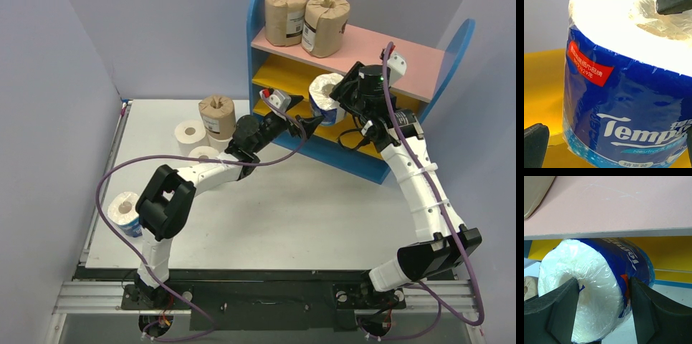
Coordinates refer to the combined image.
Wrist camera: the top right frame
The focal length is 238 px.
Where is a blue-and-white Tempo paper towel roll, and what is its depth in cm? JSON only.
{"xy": [640, 94], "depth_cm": 10.6}
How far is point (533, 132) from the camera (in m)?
0.13
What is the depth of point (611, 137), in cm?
12.8
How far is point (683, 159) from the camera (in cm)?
36.8
